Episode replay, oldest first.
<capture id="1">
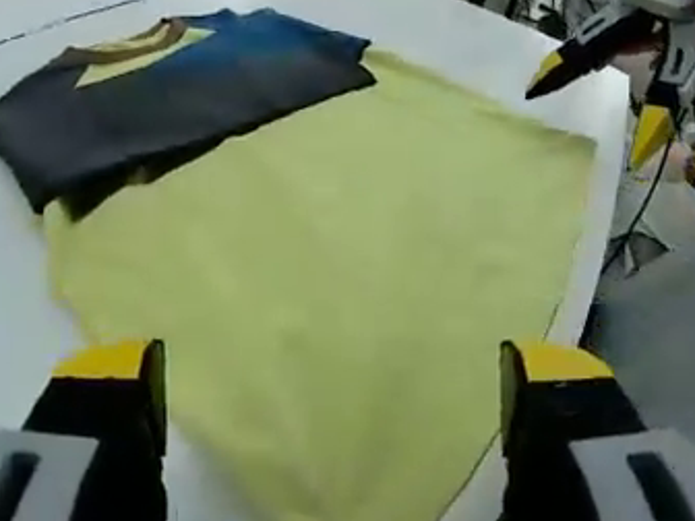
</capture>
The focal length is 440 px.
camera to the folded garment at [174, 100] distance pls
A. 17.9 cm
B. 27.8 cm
B
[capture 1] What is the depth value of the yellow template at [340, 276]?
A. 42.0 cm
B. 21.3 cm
B
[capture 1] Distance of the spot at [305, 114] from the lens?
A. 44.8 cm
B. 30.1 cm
B
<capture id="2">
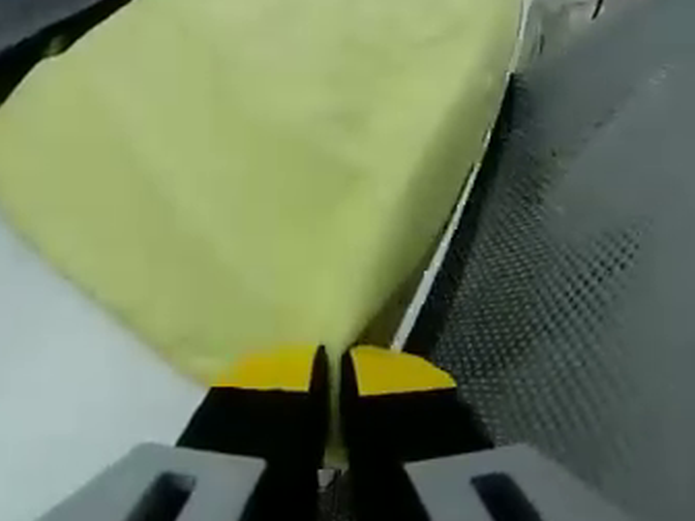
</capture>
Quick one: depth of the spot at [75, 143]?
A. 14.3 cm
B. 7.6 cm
A
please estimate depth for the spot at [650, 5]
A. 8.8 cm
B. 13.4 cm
B
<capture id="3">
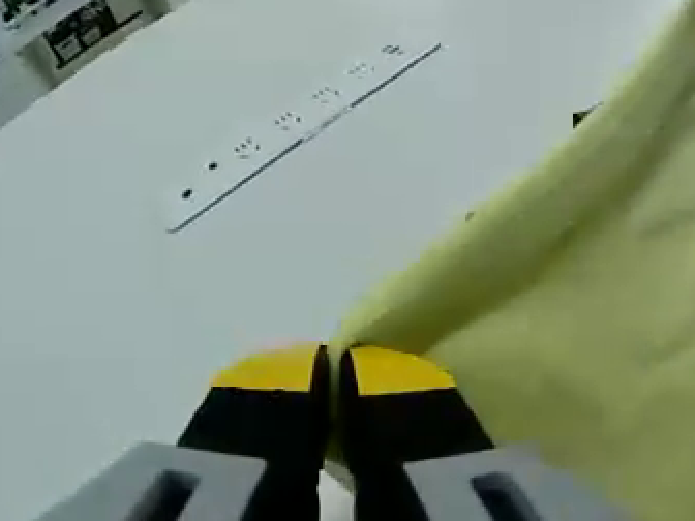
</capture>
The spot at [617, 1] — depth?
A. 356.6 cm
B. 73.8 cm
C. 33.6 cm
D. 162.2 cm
C
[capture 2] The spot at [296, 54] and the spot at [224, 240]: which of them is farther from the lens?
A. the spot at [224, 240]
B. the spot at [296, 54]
B
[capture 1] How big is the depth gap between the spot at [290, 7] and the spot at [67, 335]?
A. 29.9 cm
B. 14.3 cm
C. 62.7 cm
A
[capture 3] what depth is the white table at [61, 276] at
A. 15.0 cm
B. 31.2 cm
B
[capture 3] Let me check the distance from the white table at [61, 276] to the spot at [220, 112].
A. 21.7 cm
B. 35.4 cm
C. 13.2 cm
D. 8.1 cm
A
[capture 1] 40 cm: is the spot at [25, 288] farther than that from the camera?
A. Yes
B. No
B
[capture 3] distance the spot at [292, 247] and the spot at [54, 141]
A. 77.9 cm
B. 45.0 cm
B
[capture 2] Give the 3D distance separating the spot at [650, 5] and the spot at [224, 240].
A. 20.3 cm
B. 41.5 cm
A
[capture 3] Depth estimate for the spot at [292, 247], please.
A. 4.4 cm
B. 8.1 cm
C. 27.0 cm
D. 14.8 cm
C
